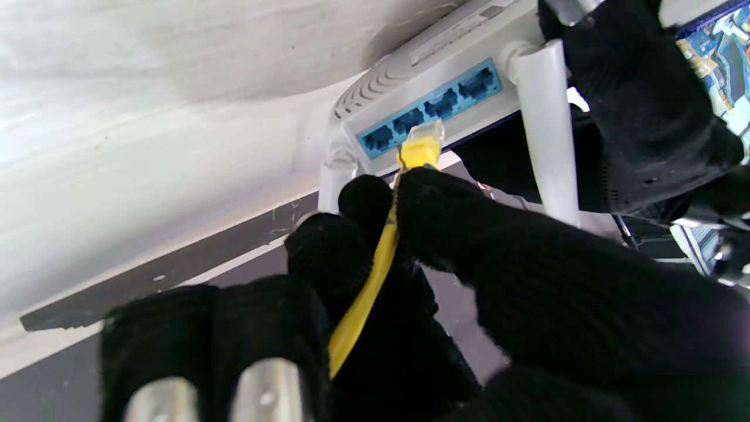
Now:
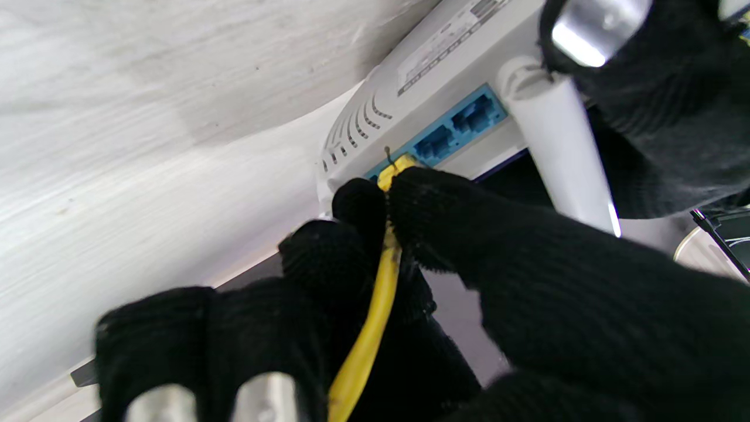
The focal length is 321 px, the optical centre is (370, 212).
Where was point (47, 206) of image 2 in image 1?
[87, 140]
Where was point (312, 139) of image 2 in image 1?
[313, 114]
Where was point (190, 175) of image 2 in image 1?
[206, 131]
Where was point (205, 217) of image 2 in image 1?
[202, 173]
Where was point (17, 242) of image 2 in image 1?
[49, 170]
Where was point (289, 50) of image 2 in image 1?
[322, 36]
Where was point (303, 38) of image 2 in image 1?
[336, 28]
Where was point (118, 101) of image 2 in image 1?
[182, 58]
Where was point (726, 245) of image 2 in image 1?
hidden
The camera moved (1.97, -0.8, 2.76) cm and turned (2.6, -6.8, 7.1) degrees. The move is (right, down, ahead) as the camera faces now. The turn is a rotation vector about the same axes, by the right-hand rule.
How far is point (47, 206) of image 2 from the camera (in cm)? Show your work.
In image 1: (87, 140)
Lens distortion: small
With the camera's turn undone = (87, 140) rotated by (-2.6, 6.8, -7.1) degrees = (145, 191)
Parallax in x = 145 - 47 = 98 px
Pixels from centre = 145 - 370 = -225 px
Depth = (focal length × move right - pixels from centre × move ahead) / parallax = (321 × 1.97 - (-225) × 2.76) / 98 = (632.37 - (-621)) / 98 = 1253.37 / 98 = 12.8 cm
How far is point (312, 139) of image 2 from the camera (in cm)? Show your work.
In image 1: (313, 114)
Lens distortion: small
With the camera's turn undone = (313, 114) rotated by (-2.6, 6.8, -7.1) degrees = (342, 136)
Parallax in x = 342 - 312 = 30 px
Pixels from centre = 342 - 370 = -28 px
Depth = (focal length × move right - pixels from centre × move ahead) / parallax = (321 × 1.97 - (-28) × 2.76) / 30 = (632.37 - (-77.28)) / 30 = 709.65 / 30 = 23.7 cm
